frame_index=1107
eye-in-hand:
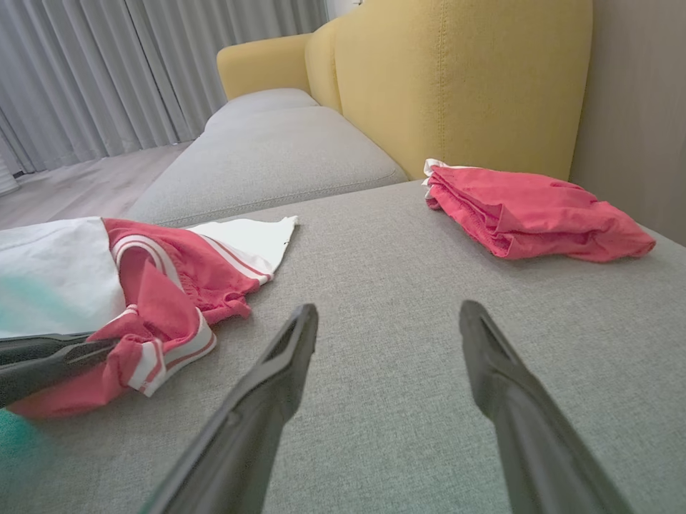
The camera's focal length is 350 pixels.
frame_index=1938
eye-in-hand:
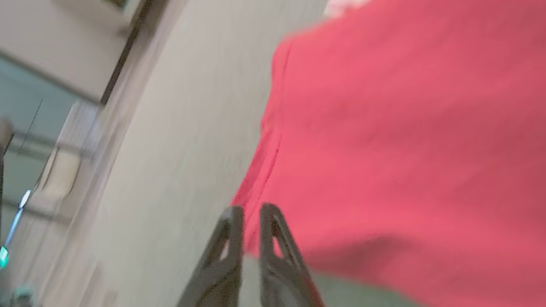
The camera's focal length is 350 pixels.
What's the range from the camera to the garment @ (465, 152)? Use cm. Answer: 12.8 cm
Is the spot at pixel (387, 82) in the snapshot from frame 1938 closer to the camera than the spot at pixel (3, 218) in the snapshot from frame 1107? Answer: yes
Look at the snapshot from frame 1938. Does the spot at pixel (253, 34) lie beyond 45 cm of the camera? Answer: no
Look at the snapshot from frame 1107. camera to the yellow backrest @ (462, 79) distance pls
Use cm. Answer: 56.5 cm
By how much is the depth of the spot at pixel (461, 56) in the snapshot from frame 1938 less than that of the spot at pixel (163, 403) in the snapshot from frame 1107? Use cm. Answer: 7.6 cm
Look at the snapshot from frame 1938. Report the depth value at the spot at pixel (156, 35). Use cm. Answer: 190.0 cm
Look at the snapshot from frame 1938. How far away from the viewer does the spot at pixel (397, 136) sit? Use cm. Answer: 14.9 cm
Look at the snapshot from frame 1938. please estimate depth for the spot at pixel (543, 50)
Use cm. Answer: 11.8 cm
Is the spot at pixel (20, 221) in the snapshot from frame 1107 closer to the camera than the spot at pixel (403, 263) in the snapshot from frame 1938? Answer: no
